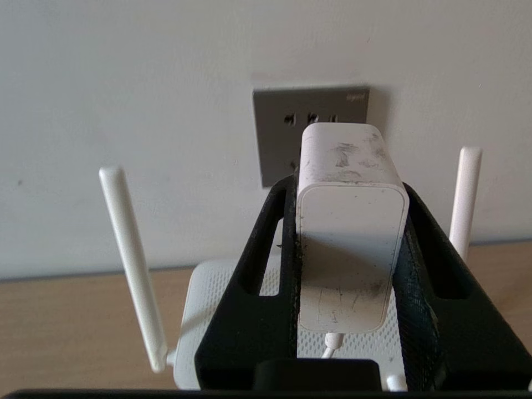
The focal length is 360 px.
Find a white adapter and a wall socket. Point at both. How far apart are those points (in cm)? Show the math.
White adapter: at (353, 198), depth ≈ 9.1 cm
Wall socket: at (284, 110), depth ≈ 27.2 cm
Difference across the image ≈ 7.6 cm
Depth difference = 27.2 - 9.1 = 18.1 cm
Straight-line distance = sqrt(difference across the image^2 + depth difference^2) = sqrt(7.6^2 + 18.1^2) = 19.6 cm
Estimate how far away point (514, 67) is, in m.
0.291
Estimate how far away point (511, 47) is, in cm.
28.0
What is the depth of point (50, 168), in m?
0.285
